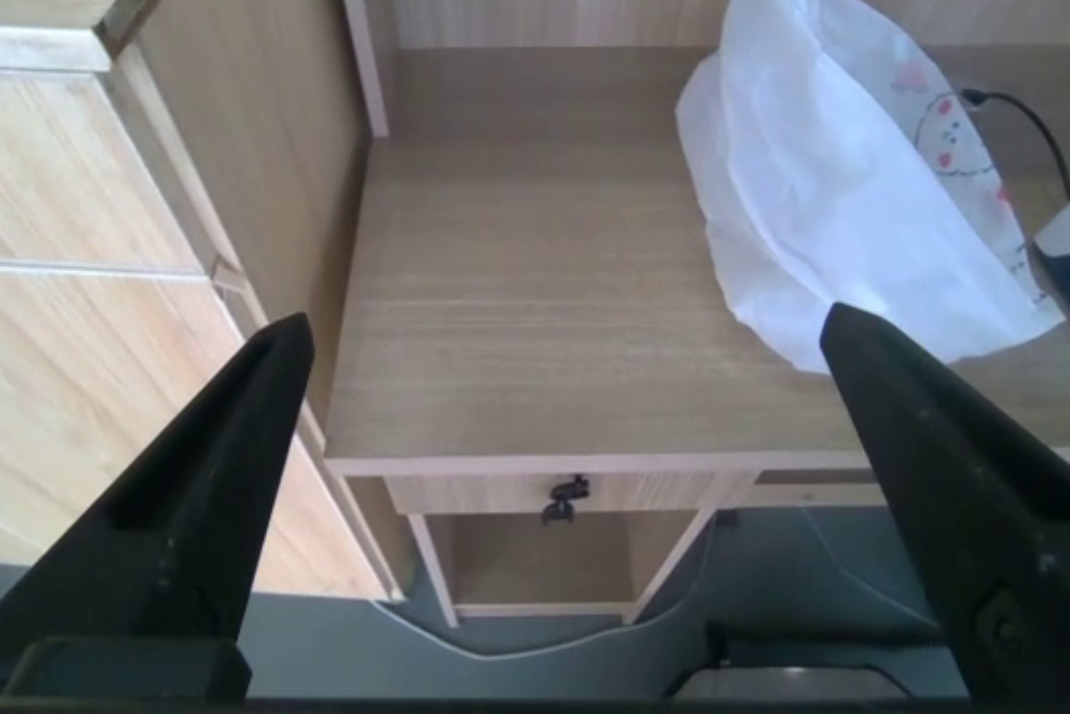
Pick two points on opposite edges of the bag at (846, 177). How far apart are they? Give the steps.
Physical size ≈ 22.0 cm
Edge pixels: (711, 239), (971, 122)
Apparent size = sqrt((971 - 711)^2 + (239 - 122)^2) = 285 px
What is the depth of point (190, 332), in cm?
42.0
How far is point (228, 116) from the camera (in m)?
0.36
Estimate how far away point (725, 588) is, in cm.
103.6
